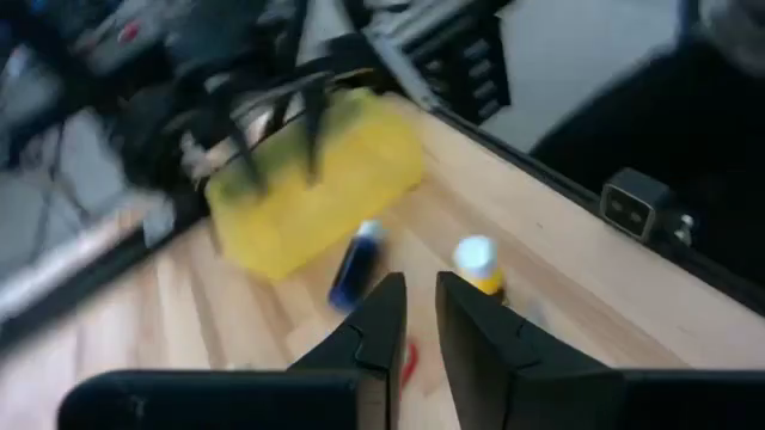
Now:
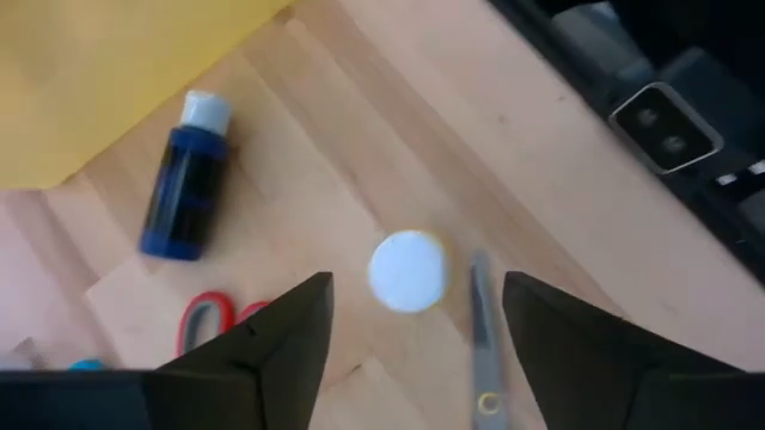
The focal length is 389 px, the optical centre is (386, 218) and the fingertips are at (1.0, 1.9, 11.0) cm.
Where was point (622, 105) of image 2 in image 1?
[603, 204]
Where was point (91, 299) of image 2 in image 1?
[289, 340]
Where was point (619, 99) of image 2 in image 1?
[601, 201]
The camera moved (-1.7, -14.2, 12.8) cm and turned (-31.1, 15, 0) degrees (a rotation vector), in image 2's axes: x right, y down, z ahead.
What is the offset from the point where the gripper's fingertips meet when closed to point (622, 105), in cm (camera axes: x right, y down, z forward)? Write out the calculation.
In image 1: (603, 204)
Lens distortion: small
With the camera's turn undone = (603, 204) rotated by (31.1, -15, 0) degrees = (508, -21)
Parallax in y = -21 − 105 = -126 px
Pixels from centre = -21 − 218 = -239 px
Depth = (focal length × move down − pixels from centre × move ahead) / parallax = (389 × (-14.2) − (-239) × 12.8) / (-126) = (-5523.8 − (-3059.2)) / (-126) = -2464.6 / (-126) = 19.6 cm
Right of the camera ≈ 12.1 cm
Down from the camera ≈ -5.7 cm
From the fingertips = (right, down, depth) − fingertips = (12.1, -5.7, 19.6) − (1.0, 1.9, 11.0) = (11.1, -7.6, 8.6) cm
If I closed now, would that point be between the fingertips? no
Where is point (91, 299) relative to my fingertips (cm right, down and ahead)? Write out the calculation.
In image 1: (289, 340)
Lens distortion: small
With the camera's turn undone = (289, 340) rotated by (31.1, -15, 0) degrees = (171, 123)
Parallax in y = 123 − 299 = -176 px
Pixels from centre = 123 − 218 = -95 px
Depth = (focal length × move down − pixels from centre × move ahead) / parallax = (389 × (-14.2) − (-95) × 12.8) / (-176) = (-5523.8 − (-1216)) / (-176) = -4307.8 / (-176) = 24.5 cm
Right of the camera ≈ -18.9 cm
Down from the camera ≈ 5.1 cm
From the fingertips = (right, down, depth) − fingertips = (-18.9, 5.1, 24.5) − (1.0, 1.9, 11.0) = (-19.9, 3.2, 13.5) cm
If I closed now, would that point be between the fingertips? no
